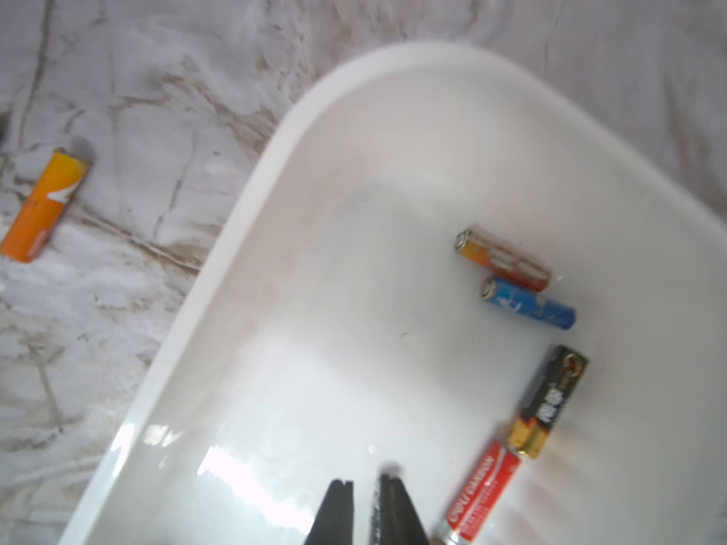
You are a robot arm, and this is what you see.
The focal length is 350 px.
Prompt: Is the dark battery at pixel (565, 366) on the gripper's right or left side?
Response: right

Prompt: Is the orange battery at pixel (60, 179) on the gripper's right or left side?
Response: left

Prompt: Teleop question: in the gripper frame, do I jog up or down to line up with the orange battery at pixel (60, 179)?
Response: up

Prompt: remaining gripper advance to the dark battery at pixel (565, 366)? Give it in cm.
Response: 6.5

